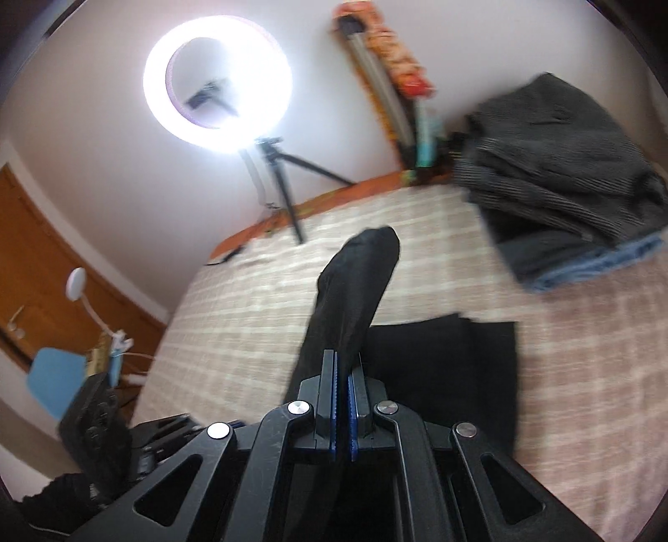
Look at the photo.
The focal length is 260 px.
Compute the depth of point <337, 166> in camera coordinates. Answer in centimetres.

Point <337, 166> sits about 47.8 centimetres away.

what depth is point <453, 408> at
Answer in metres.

Roughly 0.166 metres.

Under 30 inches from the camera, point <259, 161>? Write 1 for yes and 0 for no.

1

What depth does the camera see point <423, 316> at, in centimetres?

I'd say 24.5 centimetres.

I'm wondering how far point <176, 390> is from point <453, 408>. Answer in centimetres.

It comes to 47.5 centimetres.

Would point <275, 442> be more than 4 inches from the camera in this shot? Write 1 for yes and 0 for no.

0

